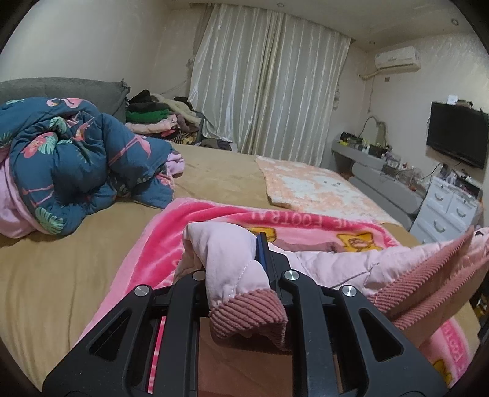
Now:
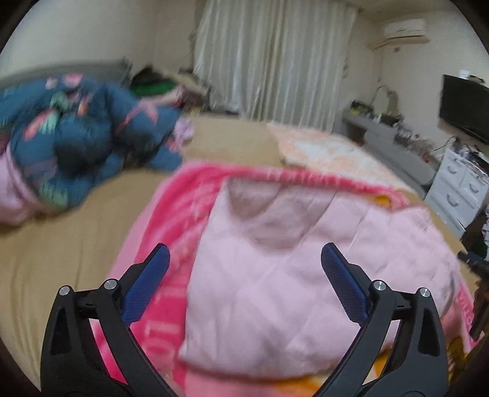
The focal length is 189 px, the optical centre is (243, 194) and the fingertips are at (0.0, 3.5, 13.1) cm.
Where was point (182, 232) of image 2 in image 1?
[171, 269]
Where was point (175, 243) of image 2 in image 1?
[164, 279]
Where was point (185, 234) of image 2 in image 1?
[174, 271]
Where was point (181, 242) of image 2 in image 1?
[170, 278]
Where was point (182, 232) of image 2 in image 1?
[172, 269]
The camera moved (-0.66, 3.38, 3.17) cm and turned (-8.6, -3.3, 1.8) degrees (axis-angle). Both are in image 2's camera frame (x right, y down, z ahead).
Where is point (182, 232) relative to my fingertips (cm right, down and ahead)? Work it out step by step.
Match in image 1: (171, 269)
Lens distortion: too large to triangulate
Depth by eye ~ 36.3 cm
Right of the camera ~ -12.5 cm
Down from the camera ~ 7.8 cm
From the fingertips = (right, down, depth) - fingertips = (-12.5, 7.8, 36.3) - (0.0, 3.5, 13.1) = (-12.5, 4.3, 23.2) cm
Between the fingers? no
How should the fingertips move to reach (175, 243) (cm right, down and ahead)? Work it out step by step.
Match in image 1: (164, 279)
Lens distortion: too large to triangulate
Depth by eye ~ 32.9 cm
Right of the camera ~ -12.8 cm
Down from the camera ~ 9.2 cm
From the fingertips = (right, down, depth) - fingertips = (-12.8, 9.2, 32.9) - (0.0, 3.5, 13.1) = (-12.8, 5.7, 19.8) cm
Between the fingers? no
